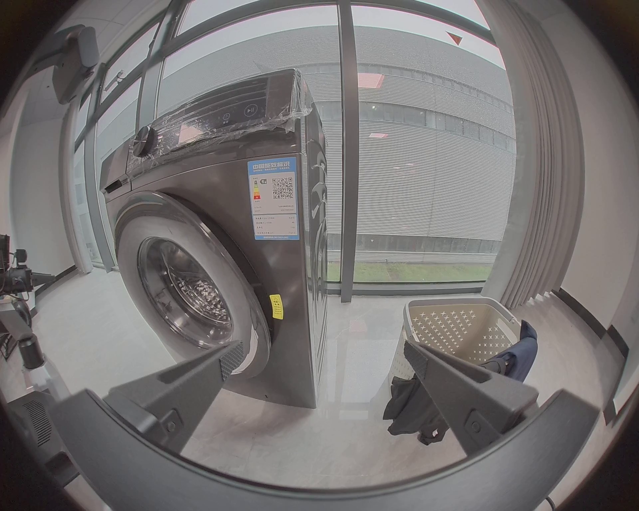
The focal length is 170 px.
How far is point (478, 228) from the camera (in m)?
0.914
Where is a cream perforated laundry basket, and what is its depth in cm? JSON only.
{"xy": [469, 329], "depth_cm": 48.9}
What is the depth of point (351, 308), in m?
0.971
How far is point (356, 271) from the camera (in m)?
1.124
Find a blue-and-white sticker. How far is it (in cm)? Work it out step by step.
Pixel: (271, 178)
Opposite edges: (271, 158), (274, 239)
Size in the image = √((274 - 271)² + (239 - 158)²) = 81 px
Real size ≈ 10.6 cm
Distance = focal length × real size / size in the image = 170 × 10.6 / 81 = 22.2 cm
